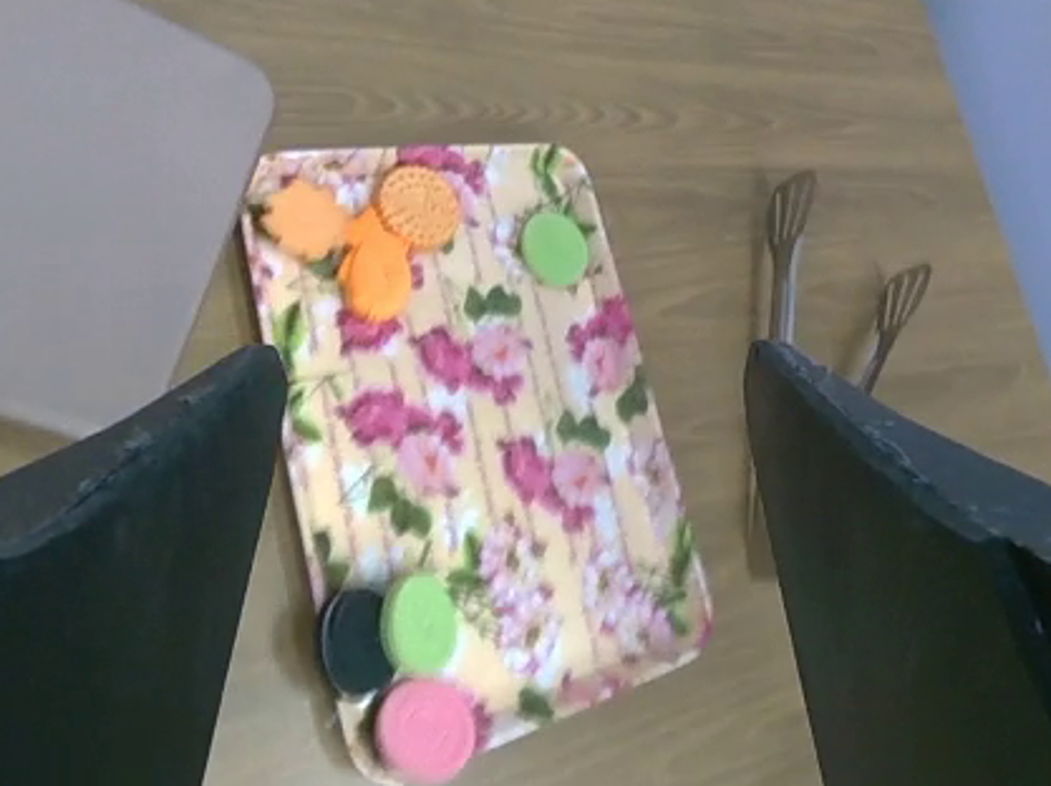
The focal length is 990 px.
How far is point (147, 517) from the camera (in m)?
0.099
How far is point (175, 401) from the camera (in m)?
0.119
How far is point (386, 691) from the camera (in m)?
0.437
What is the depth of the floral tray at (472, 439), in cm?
50.0
